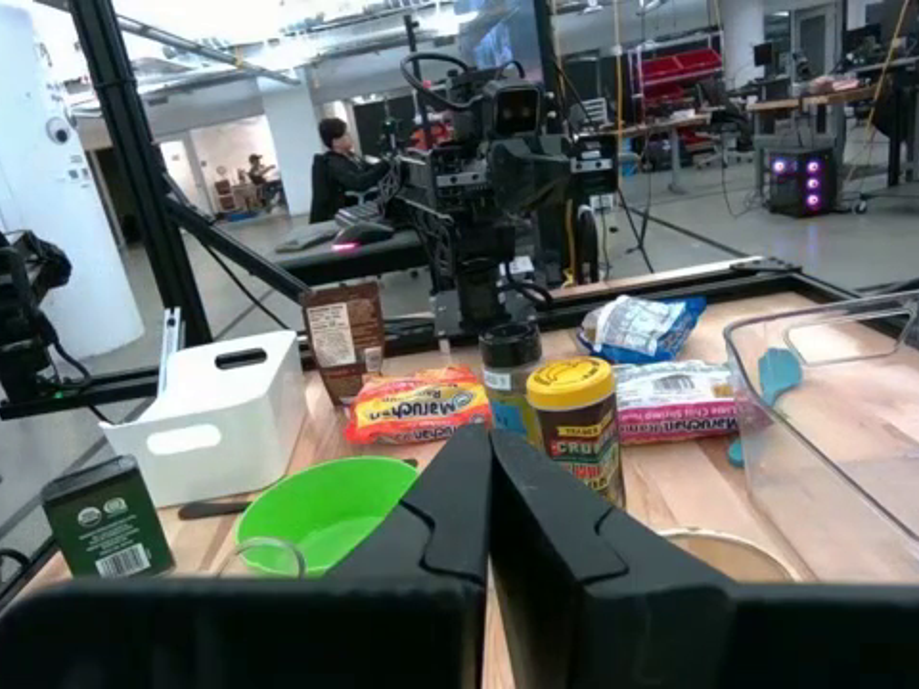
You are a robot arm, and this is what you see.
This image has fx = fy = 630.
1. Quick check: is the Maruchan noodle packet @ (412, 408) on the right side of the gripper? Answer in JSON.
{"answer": false}
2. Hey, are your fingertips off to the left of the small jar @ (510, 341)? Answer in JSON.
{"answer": true}
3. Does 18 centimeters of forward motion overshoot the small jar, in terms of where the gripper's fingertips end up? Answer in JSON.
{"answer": false}
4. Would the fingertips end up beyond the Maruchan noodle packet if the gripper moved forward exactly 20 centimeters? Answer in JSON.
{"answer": false}
